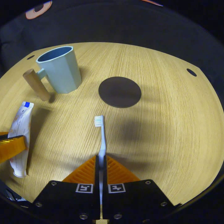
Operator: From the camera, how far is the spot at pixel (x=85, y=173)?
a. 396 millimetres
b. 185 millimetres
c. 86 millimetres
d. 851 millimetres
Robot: c
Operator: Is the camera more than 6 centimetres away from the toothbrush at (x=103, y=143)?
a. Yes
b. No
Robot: a
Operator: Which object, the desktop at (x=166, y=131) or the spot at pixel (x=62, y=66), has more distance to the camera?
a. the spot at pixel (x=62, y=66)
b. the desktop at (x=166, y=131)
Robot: b
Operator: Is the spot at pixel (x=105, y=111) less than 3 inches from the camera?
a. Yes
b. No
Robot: b
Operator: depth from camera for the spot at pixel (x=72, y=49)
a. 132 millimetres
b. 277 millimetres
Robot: a
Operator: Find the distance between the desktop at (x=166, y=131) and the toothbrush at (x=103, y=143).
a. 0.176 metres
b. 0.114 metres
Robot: b
